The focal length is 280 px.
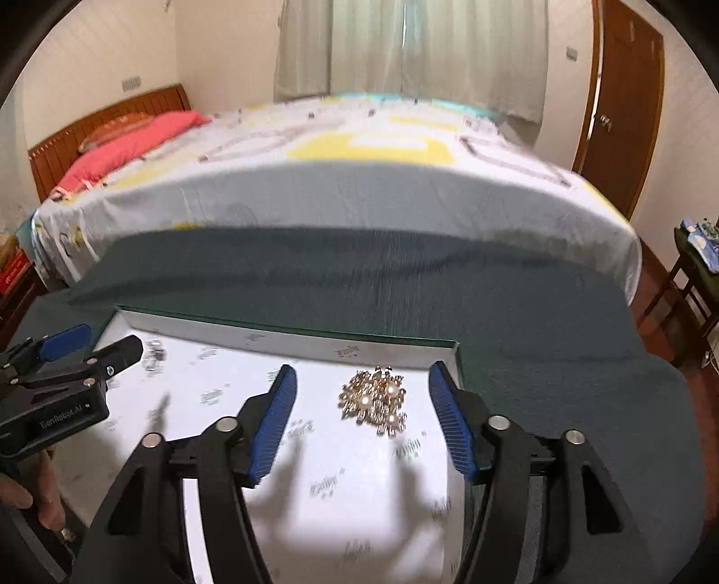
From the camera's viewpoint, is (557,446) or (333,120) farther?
(333,120)

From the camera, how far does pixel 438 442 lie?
16.4 cm

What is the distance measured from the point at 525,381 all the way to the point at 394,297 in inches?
6.00

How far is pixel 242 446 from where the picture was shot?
2.66 inches

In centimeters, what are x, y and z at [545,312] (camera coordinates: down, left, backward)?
(1.3, -20.4, -26.0)

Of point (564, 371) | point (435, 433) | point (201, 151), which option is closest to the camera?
point (435, 433)

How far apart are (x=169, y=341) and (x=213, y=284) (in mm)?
97

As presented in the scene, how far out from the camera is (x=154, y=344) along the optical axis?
0.214 m

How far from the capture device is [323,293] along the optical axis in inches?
11.15

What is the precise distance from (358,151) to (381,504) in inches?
17.03

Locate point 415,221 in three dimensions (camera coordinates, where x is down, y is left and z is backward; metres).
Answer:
(-0.110, -0.072, -0.364)

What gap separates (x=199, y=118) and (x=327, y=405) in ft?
5.526

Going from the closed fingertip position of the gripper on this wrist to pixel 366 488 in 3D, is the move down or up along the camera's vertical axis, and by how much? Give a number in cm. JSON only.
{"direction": "down", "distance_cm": 8.1}

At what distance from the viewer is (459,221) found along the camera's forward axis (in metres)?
0.354

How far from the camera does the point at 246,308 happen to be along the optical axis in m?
0.269

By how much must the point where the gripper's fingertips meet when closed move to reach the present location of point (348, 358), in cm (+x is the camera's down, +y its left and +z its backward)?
(0.6, 1.2, -7.4)

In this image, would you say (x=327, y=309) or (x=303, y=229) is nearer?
(x=327, y=309)

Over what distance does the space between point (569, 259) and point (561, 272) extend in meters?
0.057

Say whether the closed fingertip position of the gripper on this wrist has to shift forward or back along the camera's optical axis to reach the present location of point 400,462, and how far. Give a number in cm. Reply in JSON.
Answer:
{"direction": "forward", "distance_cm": 2.7}

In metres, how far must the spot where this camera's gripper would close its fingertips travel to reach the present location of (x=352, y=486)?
0.082

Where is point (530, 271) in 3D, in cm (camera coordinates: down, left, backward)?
(-4.0, -22.2, -31.5)

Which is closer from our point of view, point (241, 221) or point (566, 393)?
point (566, 393)

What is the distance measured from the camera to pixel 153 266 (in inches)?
12.85

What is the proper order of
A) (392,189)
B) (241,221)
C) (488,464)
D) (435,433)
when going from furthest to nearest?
1. (241,221)
2. (392,189)
3. (435,433)
4. (488,464)

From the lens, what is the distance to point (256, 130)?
67.6 cm

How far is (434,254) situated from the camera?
0.329m

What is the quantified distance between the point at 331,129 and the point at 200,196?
34.7 centimetres
